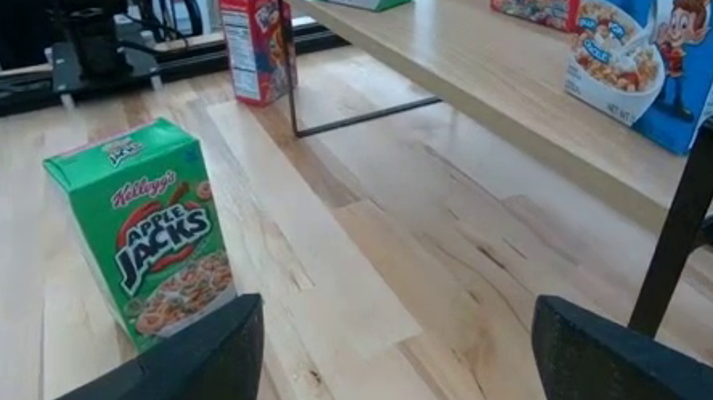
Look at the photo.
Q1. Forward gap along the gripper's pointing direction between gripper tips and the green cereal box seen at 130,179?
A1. 0.161 m

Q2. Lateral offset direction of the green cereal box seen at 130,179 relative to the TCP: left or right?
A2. left

